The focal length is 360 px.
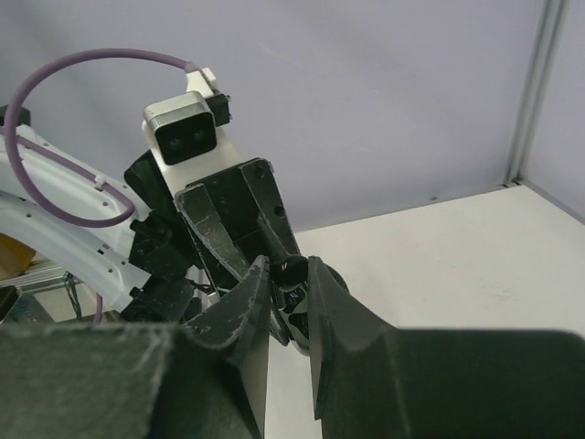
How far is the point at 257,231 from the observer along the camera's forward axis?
274 mm

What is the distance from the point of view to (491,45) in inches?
26.52

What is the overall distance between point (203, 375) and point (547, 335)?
3.6 centimetres

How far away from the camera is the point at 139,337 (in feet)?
0.110

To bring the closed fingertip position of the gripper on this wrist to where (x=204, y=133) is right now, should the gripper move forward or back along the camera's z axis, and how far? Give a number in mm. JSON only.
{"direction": "forward", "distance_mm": 100}

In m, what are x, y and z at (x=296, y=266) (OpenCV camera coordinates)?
(0.001, 0.018, 0.141)

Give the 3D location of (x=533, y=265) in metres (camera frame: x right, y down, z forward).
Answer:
(0.397, 0.072, 0.584)

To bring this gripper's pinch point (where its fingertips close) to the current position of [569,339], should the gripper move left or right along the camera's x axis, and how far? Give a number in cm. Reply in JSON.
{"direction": "right", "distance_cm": 2.8}

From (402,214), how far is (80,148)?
65.1cm

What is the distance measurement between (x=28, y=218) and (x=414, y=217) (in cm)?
64.4

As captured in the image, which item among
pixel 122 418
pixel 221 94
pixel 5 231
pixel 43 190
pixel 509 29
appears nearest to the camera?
pixel 122 418

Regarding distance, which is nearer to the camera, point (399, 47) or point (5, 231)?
point (5, 231)

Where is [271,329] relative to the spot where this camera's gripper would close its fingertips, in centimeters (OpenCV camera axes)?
(-1.2, 4.7, 6.4)

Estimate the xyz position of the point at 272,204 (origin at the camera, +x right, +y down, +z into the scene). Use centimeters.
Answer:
(-1.5, -1.3, 25.4)

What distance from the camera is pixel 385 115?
2.369 feet

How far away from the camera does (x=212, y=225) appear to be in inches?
9.50

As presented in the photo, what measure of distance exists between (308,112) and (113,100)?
1.169 ft

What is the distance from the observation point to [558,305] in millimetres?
515

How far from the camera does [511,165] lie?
823mm

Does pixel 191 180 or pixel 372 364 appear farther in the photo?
pixel 191 180

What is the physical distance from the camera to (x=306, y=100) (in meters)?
0.680

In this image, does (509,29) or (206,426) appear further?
(509,29)

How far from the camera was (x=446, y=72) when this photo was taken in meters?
0.690

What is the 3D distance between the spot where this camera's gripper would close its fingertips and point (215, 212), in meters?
0.111

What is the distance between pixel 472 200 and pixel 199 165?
665 mm

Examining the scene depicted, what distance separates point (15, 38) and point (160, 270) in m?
0.486

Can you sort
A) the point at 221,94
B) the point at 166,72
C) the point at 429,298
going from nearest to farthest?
the point at 221,94 → the point at 429,298 → the point at 166,72
